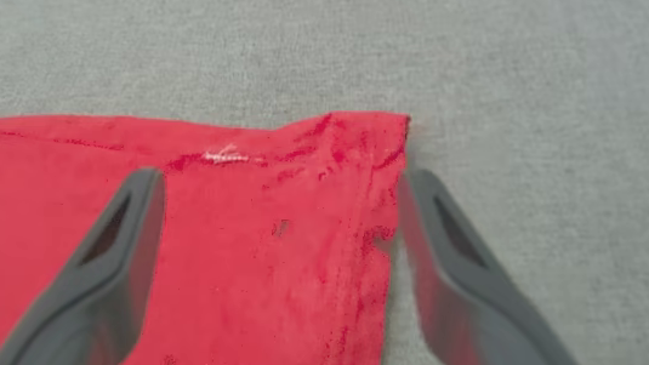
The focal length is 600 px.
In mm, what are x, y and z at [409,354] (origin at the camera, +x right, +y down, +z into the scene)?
(28, 57, 203)

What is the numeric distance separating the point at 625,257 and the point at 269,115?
0.154 m

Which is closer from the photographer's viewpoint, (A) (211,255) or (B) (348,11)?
(A) (211,255)

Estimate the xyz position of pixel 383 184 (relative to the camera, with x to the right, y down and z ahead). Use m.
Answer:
(0.023, 0.001, 0.233)

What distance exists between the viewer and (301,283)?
0.218m

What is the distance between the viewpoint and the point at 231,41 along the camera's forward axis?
31.9cm

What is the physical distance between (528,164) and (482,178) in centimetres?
2.0

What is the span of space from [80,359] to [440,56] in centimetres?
24.8

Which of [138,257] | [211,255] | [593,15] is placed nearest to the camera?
[138,257]

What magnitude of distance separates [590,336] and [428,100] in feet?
0.387

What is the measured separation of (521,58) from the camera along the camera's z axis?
28.2 centimetres

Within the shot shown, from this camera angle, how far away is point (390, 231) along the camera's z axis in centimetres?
22.2

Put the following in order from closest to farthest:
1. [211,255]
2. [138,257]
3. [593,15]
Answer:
[138,257], [211,255], [593,15]

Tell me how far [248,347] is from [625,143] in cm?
16.7

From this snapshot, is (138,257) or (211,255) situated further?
(211,255)

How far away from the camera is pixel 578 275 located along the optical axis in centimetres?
21.4

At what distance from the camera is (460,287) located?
8.5 centimetres

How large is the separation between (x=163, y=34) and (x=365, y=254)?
0.622 ft

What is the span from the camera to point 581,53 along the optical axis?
28.0cm

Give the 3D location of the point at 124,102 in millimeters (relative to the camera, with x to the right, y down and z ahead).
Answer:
(-103, -41, 298)

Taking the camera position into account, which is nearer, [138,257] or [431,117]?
[138,257]

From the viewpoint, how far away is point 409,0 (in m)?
0.323

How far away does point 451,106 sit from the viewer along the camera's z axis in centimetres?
26.8
